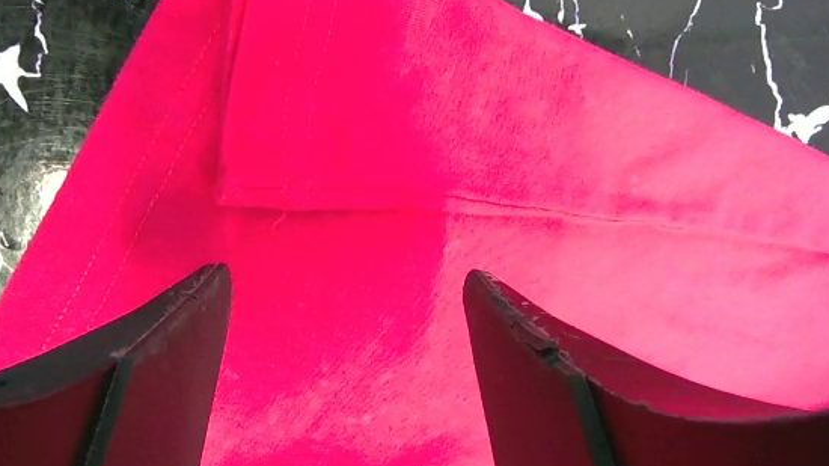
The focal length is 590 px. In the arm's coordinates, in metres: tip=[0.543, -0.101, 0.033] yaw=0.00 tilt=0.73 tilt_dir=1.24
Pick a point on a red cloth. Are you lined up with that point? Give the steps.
Red cloth: at (333, 122)
Where the gripper would land, going straight down: (334, 265)
Offset right in the picture ≈ -0.002 m
Offset up in the picture ≈ 0.040 m
Picture right, in the arm's axes = (cos(yaw), sin(yaw)) = (cos(0.00), sin(0.00)) = (1.000, 0.000)
Picture up, in the arm's axes = (-sin(yaw), cos(yaw)) = (0.000, 1.000)
Move = offset right * picture right + offset up * picture up = -0.002 * (1.000, 0.000) + 0.040 * (0.000, 1.000) = (-0.002, 0.040) m
New position = tip + move = (0.543, -0.101) + (-0.002, 0.040) = (0.541, -0.061) m
Length of the move = sqrt((-0.002)^2 + 0.040^2) = 0.040 m
Lined up (within 0.02 m)? 0.040 >= 0.02, so no
